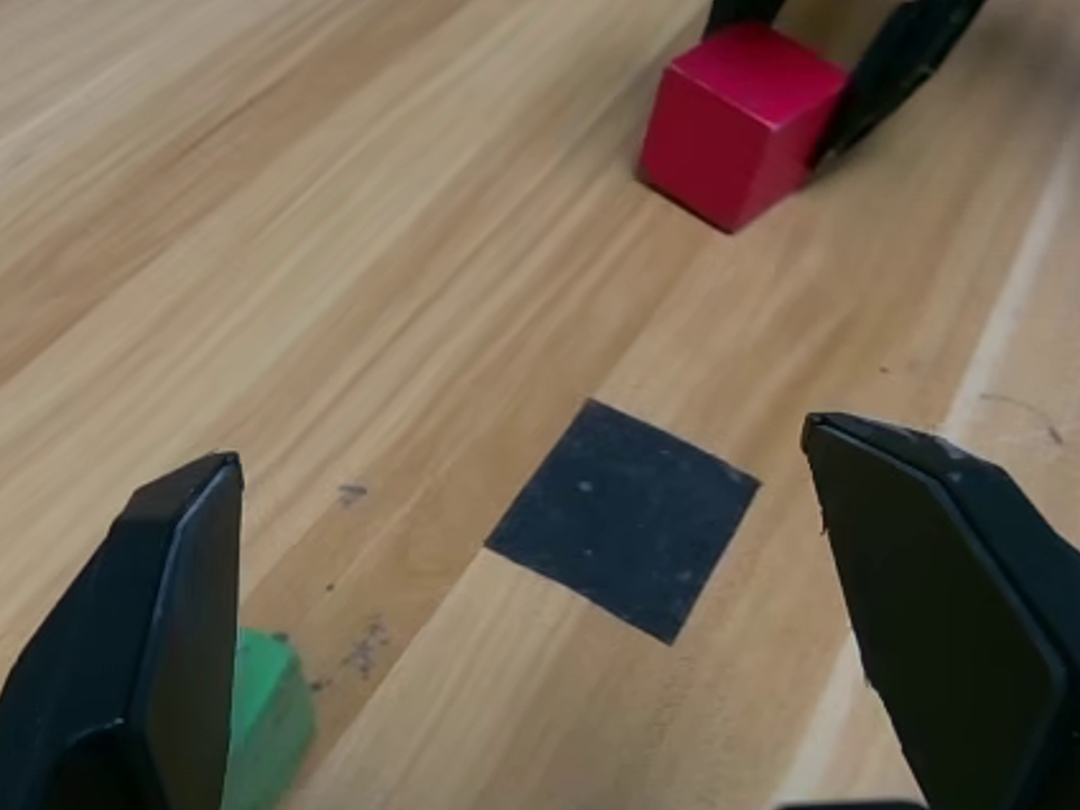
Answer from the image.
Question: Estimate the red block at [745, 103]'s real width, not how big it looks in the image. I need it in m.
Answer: Around 0.051 metres.

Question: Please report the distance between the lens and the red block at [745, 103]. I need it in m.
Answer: Around 0.287 metres.

